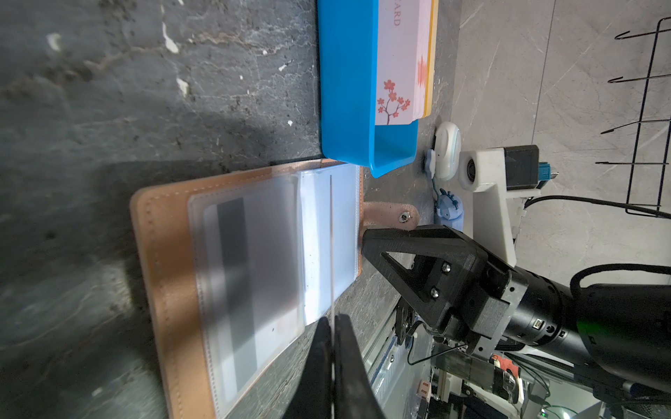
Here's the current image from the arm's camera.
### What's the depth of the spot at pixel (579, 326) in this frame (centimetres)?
16.6 cm

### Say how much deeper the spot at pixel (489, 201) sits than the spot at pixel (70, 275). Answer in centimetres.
11.9 cm

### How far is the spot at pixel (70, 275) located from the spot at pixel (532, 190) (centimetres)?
24.9 cm

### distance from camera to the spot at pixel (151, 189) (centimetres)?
7.7 cm

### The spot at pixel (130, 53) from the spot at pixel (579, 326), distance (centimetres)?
28.4 cm

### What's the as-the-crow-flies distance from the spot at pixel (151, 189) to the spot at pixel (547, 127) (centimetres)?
73.2 cm

